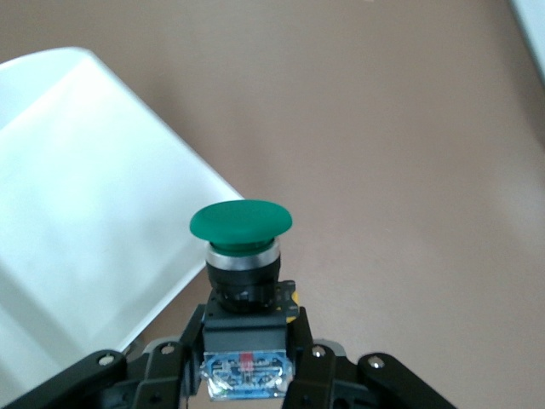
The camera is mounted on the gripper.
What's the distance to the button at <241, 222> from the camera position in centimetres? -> about 12.4 centimetres
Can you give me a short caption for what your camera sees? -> A green mushroom-shaped push button is held in black gripper fingers above a brownish surface.
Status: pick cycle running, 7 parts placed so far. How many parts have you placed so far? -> I have placed 7 parts so far.
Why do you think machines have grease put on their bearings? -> Grease reduces friction and wear, so the parts turn smoothly and last longer.
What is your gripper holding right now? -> A green mushroom-shaped push button
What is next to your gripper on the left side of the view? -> A smooth white object with a rounded corner
